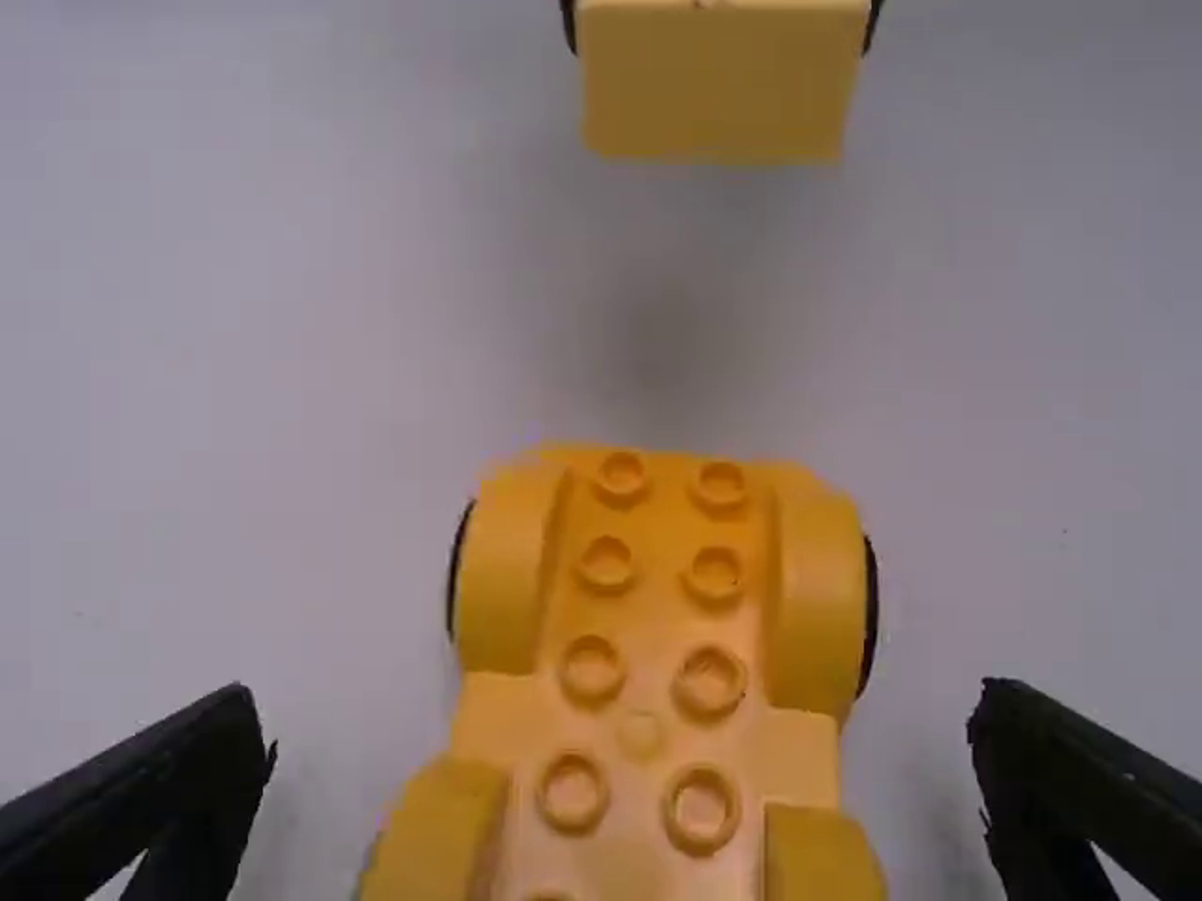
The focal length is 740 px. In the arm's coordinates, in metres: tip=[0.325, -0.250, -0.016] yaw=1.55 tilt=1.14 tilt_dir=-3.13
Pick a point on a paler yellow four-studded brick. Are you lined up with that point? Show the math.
Paler yellow four-studded brick: pixel (690, 79)
Where the gripper would land, going straight down: (620, 723)
Error right in the image ≈ 0.013 m
Error up in the image ≈ 0.058 m
Image right, in the arm's axes = (cos(yaw), sin(yaw)) = (cos(1.55), sin(1.55)) = (0.021, 1.000)
Image up, in the arm's axes = (-sin(yaw), cos(yaw)) = (-1.000, 0.021)
Move = error right × image right + error up × image up = 0.013 × (0.021, 1.000) + 0.058 × (-1.000, 0.021) = (-0.058, 0.014) m
Target = tip + move = (0.325, -0.250) + (-0.058, 0.014) = (0.267, -0.236) m
Distance to move = √((-0.058)² + 0.014²) = 0.060 m
Lined up (within 0.02 m)? 0.060 ≥ 0.02, so no
